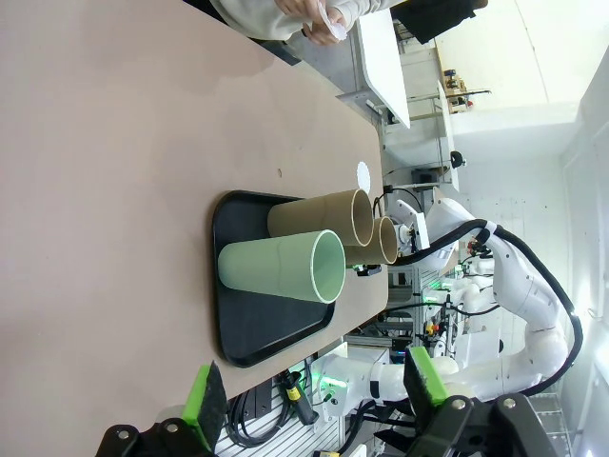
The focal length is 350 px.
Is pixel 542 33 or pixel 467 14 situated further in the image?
pixel 542 33

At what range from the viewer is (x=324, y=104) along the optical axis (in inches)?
30.43

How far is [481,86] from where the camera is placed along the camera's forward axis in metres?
3.891

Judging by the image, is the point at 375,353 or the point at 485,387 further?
the point at 375,353

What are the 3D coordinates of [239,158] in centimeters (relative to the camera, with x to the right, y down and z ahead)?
(-10.1, -11.3, 51.8)

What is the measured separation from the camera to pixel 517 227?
175.31 inches

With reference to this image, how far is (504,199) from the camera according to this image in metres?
4.528

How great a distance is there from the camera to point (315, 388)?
0.919 meters

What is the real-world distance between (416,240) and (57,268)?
0.646m

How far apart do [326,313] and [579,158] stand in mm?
4390

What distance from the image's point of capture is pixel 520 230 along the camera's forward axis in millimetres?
4430

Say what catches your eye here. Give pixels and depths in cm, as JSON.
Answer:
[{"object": "small white round disc", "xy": [363, 174], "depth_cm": 96.2}]

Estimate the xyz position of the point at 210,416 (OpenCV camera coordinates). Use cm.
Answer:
(-3.3, 6.5, 10.5)

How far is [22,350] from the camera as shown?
0.755ft

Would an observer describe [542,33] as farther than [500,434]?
Yes

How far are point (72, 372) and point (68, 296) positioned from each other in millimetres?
80

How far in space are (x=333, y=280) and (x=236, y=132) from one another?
0.270 metres

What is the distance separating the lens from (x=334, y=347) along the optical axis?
1.051m
